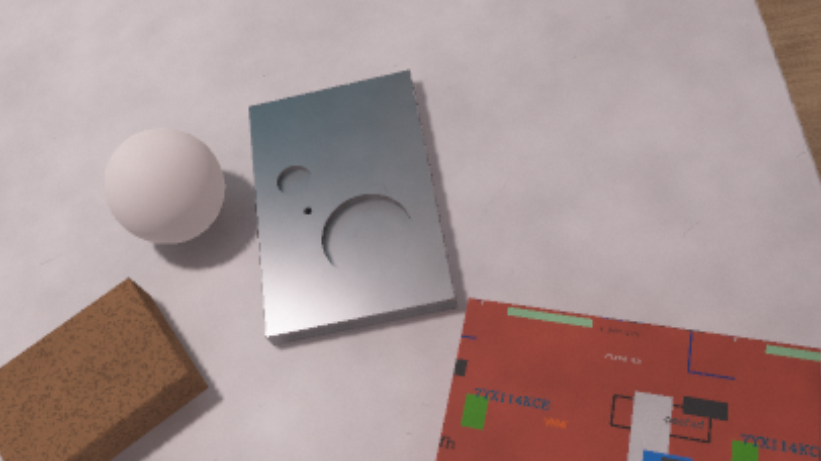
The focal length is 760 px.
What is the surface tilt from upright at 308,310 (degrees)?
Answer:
90
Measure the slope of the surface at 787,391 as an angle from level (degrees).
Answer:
0
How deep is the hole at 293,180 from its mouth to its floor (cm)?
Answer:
0.4
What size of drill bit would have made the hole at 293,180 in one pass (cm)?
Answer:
1.8
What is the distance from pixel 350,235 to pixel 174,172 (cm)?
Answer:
8.7
